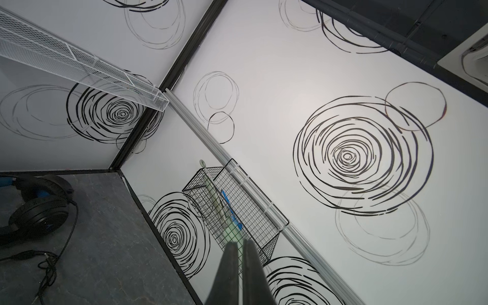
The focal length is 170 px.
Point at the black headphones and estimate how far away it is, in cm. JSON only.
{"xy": [46, 192], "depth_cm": 45.7}
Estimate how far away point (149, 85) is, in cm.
64.5
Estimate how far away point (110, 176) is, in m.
0.727
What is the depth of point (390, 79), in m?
0.458
